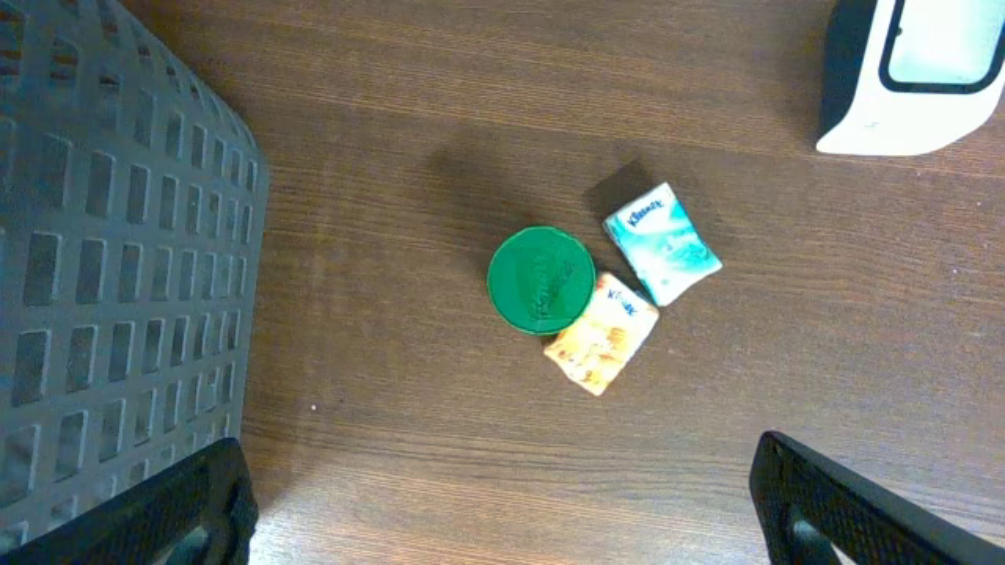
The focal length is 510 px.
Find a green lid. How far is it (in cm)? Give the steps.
Position in the image: (542, 275)
Edge pixels: (504, 242), (579, 316)
Size in pixels = √((579 − 504)² + (316 − 242)²) = 105 px
Physical size ≈ 6.4 cm
Distance from the camera = focal length × physical size / size in pixels = 510 × 6.4 / 105 = 31.1 cm
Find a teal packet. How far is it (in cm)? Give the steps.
Position in the image: (650, 229)
Edge pixels: (632, 200), (690, 286)
Size in pixels = √((690 − 632)² + (286 − 200)²) = 104 px
Physical size ≈ 7.3 cm
Distance from the camera = focal length × physical size / size in pixels = 510 × 7.3 / 104 = 35.8 cm
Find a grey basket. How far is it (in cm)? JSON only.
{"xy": [134, 174], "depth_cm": 23.9}
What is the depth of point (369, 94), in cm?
40.0
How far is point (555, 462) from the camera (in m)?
0.389
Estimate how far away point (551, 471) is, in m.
0.389
